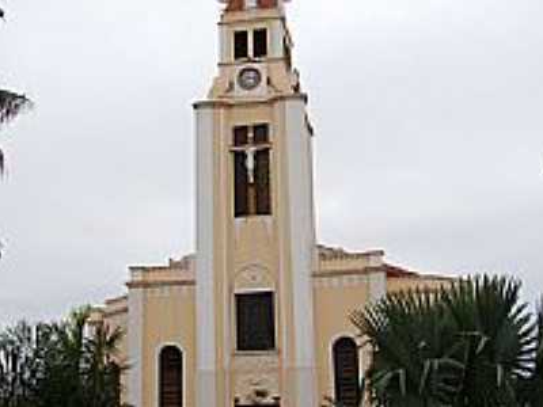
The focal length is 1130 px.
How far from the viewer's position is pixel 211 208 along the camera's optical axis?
4035cm

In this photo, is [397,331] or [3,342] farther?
[3,342]

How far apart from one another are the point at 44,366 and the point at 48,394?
0.62m

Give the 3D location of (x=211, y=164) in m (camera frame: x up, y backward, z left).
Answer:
(1.40, -40.85, 2.19)

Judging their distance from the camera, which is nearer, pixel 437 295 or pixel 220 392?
pixel 437 295

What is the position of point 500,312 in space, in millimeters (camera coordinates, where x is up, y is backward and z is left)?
(-1455, -14981, -3045)

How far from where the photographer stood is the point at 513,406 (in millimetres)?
14168

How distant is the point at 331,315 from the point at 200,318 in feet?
15.1

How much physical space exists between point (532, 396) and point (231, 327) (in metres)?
25.4

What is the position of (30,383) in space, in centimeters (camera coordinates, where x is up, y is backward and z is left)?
(-355, -2222, 476)

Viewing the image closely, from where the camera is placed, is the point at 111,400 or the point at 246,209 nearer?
the point at 111,400

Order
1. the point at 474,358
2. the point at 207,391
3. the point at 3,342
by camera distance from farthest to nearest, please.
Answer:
the point at 207,391 → the point at 3,342 → the point at 474,358

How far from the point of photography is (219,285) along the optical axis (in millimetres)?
39596

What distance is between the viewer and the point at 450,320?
14.8 m

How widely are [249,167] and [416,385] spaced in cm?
2660

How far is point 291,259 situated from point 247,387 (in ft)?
15.2

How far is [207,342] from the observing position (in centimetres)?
3903

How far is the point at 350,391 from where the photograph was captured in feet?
124

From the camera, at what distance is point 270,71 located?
1639 inches

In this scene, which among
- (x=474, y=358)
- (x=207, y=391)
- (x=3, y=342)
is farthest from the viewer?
(x=207, y=391)

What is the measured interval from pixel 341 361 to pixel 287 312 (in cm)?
251

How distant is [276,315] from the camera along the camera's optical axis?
39.2 m

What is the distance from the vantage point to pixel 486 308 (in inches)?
591
